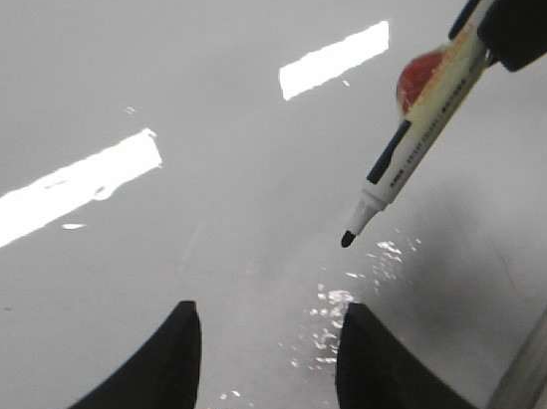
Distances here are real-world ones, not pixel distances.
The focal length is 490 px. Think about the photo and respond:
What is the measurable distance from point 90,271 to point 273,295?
0.300 feet

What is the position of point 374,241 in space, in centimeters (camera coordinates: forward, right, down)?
(30.2, 6.2, 2.3)

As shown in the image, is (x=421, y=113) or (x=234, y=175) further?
(x=234, y=175)

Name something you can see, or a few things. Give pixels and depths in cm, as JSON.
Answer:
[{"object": "marker", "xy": [411, 147], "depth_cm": 19.2}]

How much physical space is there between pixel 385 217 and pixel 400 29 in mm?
200

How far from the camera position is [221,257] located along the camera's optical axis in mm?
256

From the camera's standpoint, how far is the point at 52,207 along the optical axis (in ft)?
0.76

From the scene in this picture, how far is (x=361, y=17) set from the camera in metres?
0.41

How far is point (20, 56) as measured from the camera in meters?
0.26

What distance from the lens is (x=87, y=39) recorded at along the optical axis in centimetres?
28.6

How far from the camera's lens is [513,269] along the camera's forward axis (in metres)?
0.34

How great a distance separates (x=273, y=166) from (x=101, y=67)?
11.5cm

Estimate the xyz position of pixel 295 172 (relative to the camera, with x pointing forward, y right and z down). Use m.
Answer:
(0.304, 0.014, -0.020)

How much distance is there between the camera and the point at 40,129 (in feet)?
0.82

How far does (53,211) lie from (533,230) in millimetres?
326

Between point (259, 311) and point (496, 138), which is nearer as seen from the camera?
point (259, 311)

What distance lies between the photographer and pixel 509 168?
1.303 feet

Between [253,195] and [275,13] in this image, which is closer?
[253,195]
